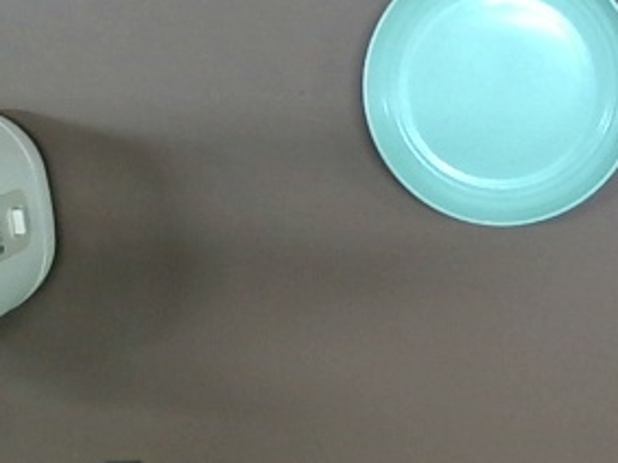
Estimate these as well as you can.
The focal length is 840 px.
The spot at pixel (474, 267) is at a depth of 63.5 centimetres.
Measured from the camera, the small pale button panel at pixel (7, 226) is 61.1 centimetres away.
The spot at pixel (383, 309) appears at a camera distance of 65.8 centimetres.
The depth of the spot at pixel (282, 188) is 65.2 centimetres.
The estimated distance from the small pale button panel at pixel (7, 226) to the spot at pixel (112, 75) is 13.4 centimetres.
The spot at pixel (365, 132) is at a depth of 62.7 centimetres.
